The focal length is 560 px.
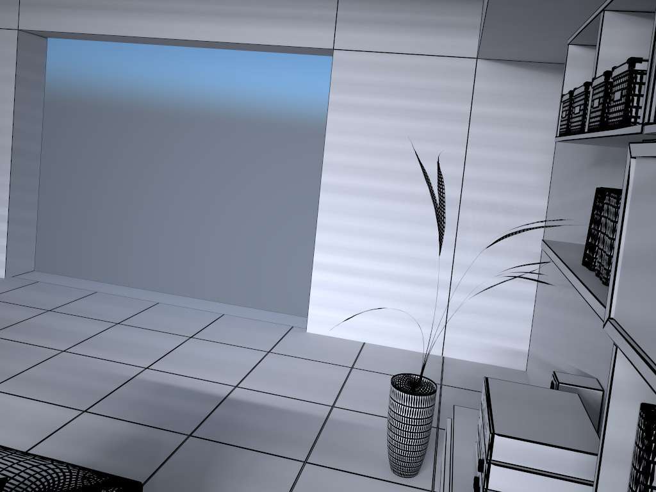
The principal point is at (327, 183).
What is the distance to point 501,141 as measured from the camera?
13.3ft

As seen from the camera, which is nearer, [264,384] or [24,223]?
[264,384]

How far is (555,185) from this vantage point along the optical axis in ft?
12.5

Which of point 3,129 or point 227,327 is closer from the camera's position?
point 227,327

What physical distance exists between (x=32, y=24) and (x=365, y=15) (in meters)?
2.92

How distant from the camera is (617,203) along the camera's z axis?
1.52 meters

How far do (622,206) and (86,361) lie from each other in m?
3.37

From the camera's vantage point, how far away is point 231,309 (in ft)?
16.0

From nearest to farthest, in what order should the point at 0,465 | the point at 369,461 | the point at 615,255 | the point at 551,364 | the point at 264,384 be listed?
the point at 615,255
the point at 0,465
the point at 369,461
the point at 551,364
the point at 264,384

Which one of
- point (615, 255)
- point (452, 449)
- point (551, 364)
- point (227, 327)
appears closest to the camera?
point (615, 255)

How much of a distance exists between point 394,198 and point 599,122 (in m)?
2.72

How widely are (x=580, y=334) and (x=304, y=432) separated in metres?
1.47

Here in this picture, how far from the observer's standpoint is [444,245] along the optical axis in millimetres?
4199

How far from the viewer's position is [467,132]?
162 inches

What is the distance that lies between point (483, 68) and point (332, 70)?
112cm

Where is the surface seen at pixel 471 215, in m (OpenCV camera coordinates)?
(1.05, 0.24, 4.14)

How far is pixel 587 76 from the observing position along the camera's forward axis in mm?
2234

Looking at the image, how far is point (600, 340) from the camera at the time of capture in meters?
2.33

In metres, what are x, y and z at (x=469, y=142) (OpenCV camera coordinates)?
(1.03, -0.30, 4.12)

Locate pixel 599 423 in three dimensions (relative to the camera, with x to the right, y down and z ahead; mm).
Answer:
(1056, 936, 2197)

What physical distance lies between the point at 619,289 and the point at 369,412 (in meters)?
2.39

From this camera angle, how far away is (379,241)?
4.31m

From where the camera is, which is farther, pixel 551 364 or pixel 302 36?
pixel 302 36
